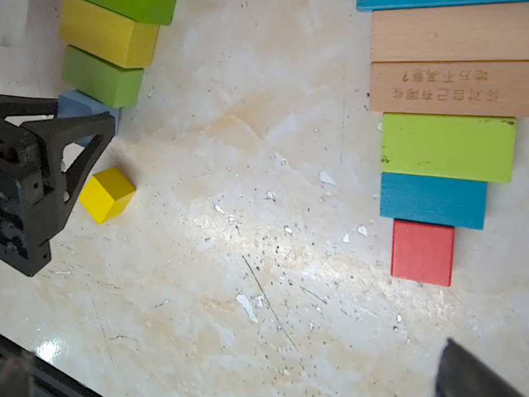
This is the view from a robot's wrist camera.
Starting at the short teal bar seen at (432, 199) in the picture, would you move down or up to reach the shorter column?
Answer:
Up
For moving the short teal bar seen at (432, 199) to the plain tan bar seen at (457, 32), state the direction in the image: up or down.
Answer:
Up
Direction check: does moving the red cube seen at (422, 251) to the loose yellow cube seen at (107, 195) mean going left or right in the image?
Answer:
Left
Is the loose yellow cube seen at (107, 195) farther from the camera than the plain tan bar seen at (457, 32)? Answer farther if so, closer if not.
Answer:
Farther
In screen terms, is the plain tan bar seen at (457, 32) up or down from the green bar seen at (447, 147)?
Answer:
Up
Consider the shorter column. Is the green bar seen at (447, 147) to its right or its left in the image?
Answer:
Right
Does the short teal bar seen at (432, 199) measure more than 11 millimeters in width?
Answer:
Yes
